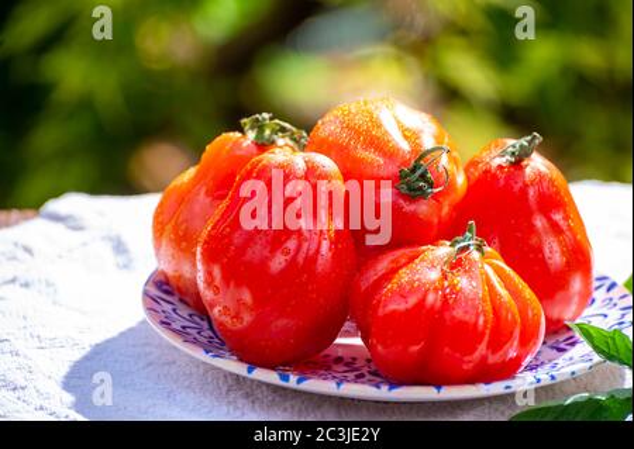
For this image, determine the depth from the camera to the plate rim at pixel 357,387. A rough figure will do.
About 75 cm.
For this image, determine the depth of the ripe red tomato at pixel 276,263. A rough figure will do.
About 77 cm.
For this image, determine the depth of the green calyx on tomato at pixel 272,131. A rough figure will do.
About 84 cm.
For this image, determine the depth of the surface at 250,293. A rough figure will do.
About 77 cm.
